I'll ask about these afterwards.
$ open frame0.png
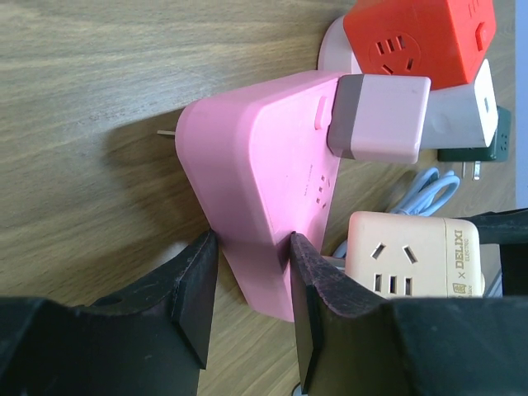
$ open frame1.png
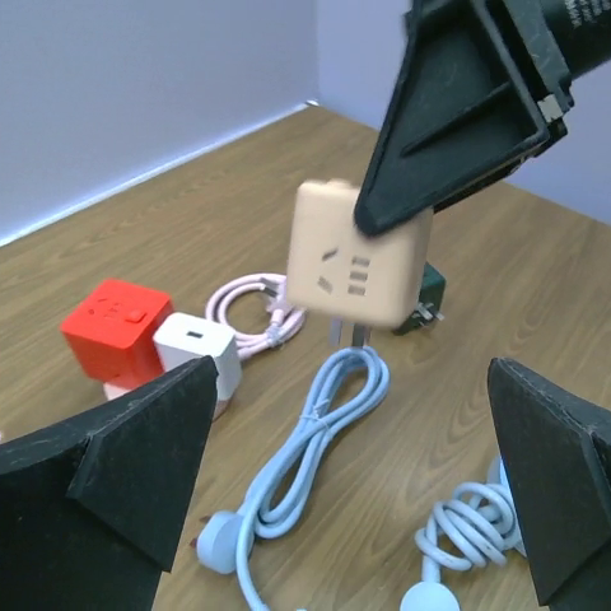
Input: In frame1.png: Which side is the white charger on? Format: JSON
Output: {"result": "left"}
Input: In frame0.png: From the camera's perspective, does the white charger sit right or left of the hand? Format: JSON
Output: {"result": "right"}
